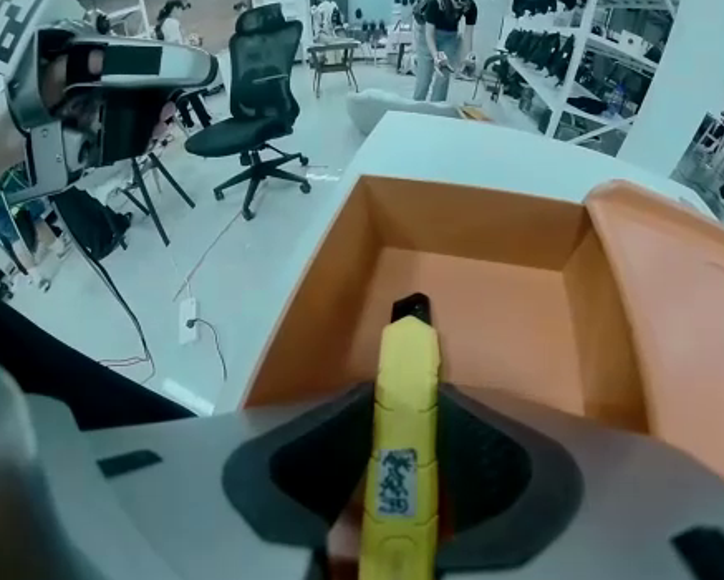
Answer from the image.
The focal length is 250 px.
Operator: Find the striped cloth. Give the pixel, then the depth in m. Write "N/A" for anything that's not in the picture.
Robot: N/A
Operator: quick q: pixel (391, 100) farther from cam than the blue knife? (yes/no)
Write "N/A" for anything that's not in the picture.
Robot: N/A
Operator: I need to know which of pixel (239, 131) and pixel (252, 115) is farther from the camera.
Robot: pixel (252, 115)
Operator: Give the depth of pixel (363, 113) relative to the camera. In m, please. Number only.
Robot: 1.77
